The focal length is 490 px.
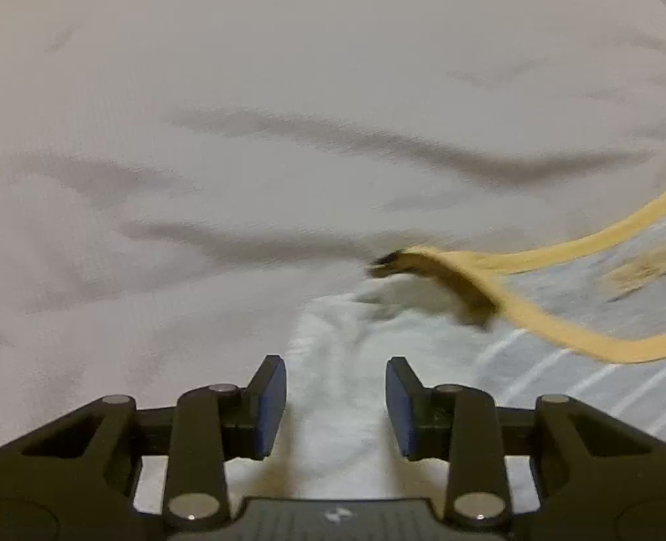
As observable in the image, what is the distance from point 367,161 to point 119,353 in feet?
0.531

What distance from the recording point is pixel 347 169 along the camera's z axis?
0.258m

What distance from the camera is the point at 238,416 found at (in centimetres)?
10.1

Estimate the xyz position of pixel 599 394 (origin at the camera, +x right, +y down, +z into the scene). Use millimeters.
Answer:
(116, 55, 186)

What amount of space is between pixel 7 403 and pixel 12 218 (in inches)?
4.59

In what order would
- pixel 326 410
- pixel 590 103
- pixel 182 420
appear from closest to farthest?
pixel 182 420
pixel 326 410
pixel 590 103

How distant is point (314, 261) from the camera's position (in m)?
0.232

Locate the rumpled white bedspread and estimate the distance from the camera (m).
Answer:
(282, 95), 0.287 m

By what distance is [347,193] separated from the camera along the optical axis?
250 mm

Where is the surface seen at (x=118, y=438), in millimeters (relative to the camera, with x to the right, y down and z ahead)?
(-40, 31, 80)

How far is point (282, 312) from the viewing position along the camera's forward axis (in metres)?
0.219

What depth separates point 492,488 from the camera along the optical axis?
0.217 ft

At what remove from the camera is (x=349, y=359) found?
0.198 meters

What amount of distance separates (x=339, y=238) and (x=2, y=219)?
20.9 cm

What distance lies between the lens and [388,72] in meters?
0.297

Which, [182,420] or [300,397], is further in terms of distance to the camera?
[300,397]

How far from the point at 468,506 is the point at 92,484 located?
0.056 meters
